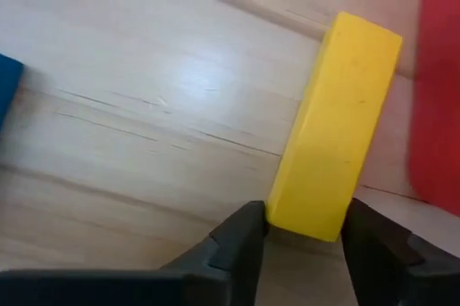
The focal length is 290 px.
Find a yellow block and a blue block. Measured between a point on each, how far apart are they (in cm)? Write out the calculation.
Yellow block: pixel (350, 78), depth ≈ 8.5 cm
Blue block: pixel (1, 68), depth ≈ 8.1 cm
Offset in the image plane ≈ 9.9 cm
Depth offset = 8.5 - 8.1 = 0.4 cm
Total distance = sqrt(offset in the image plane^2 + depth offset^2) = sqrt(9.9^2 + 0.4^2) = 9.9 cm
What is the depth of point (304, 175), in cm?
8.6
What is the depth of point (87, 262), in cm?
9.0
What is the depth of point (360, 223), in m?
0.087
